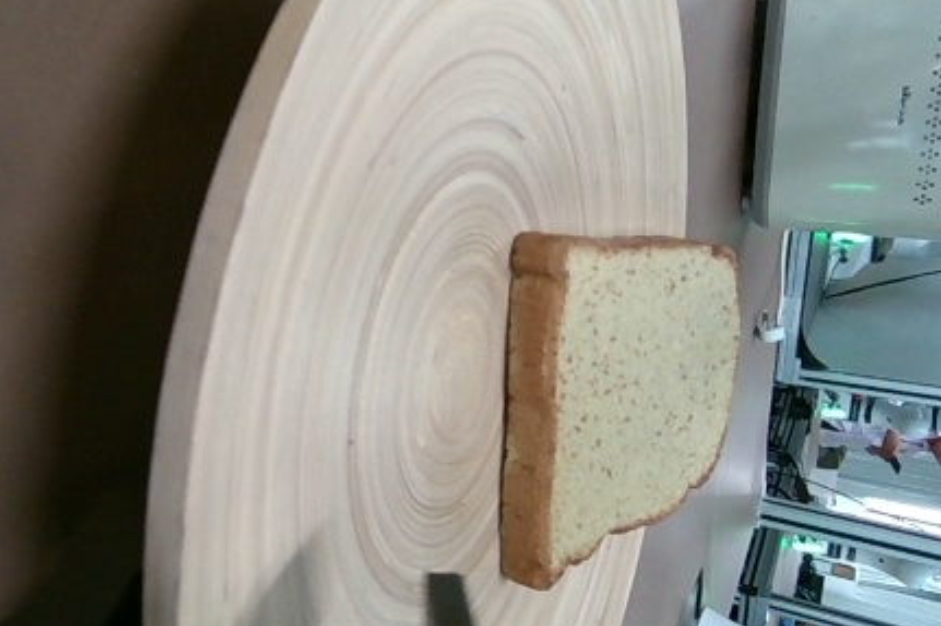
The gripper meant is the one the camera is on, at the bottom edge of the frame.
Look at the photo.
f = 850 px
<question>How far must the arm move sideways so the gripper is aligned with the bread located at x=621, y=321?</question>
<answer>3.9 in right</answer>
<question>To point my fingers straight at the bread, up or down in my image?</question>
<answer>Up</answer>
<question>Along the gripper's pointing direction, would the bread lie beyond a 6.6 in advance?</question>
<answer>No</answer>
